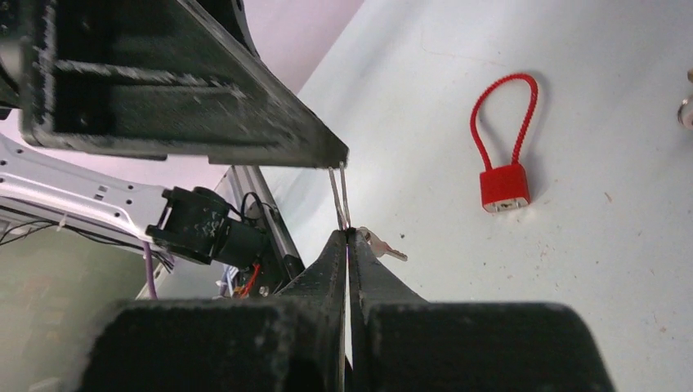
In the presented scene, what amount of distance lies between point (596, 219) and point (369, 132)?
0.281 meters

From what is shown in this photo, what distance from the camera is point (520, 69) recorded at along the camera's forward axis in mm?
328

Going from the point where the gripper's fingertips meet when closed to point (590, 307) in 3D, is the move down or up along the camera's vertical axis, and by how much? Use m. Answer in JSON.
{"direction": "down", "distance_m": 0.051}

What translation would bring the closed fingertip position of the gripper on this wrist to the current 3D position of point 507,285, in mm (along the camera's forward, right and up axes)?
(107, 116, -47)

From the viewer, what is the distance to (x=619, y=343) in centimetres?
19.9

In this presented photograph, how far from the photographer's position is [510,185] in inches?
10.49

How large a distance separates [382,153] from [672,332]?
0.297 metres

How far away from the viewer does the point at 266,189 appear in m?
0.603

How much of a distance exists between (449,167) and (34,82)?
30.5 centimetres

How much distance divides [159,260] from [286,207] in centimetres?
42.4

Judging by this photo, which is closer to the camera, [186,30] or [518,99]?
[186,30]

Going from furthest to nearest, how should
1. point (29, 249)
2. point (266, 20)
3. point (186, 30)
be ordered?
point (29, 249) → point (266, 20) → point (186, 30)

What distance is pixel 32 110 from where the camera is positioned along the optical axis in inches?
3.83

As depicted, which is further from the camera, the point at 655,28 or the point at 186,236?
the point at 186,236

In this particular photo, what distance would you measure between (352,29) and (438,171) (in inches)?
15.70

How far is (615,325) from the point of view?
0.203m

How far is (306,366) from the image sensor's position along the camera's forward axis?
0.125ft

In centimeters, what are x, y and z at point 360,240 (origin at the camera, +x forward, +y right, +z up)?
(12.7, 0.4, -1.5)

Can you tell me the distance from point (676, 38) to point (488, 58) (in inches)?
5.87

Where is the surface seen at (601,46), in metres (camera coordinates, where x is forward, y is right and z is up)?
(0.281, 0.203, 0.122)

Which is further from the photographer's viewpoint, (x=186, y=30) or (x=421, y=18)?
(x=421, y=18)

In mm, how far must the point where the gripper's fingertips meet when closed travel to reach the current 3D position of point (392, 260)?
202

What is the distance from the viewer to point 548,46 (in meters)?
0.316

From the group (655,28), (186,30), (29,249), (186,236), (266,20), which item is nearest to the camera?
(186,30)

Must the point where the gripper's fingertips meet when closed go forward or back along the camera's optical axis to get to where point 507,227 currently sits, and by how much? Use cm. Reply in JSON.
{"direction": "forward", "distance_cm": 12.5}

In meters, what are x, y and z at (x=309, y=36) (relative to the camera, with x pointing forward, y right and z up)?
(0.694, -0.080, 0.320)

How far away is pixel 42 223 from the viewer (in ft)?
2.116
